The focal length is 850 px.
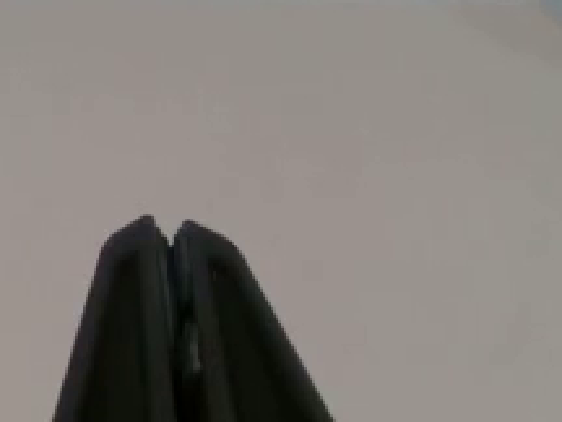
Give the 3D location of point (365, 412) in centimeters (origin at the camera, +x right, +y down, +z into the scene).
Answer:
(3.6, 9.2, 39.3)

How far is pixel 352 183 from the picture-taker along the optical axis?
1.751ft

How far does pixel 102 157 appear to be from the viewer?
0.52 meters

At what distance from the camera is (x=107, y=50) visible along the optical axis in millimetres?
625

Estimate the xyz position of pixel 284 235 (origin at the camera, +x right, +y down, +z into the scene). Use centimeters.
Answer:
(-0.1, 1.5, 48.4)

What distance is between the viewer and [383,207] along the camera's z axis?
51.9cm

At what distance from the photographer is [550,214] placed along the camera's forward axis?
53.6 cm

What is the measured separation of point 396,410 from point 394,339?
0.04 metres

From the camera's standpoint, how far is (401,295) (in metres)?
0.46

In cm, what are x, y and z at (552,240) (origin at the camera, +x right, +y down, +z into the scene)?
(14.9, 1.8, 51.7)

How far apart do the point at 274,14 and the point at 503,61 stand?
177 mm

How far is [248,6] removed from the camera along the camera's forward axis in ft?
2.33

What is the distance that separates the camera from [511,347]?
443mm

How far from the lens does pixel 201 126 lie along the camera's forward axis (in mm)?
562

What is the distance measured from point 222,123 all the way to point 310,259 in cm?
13.9
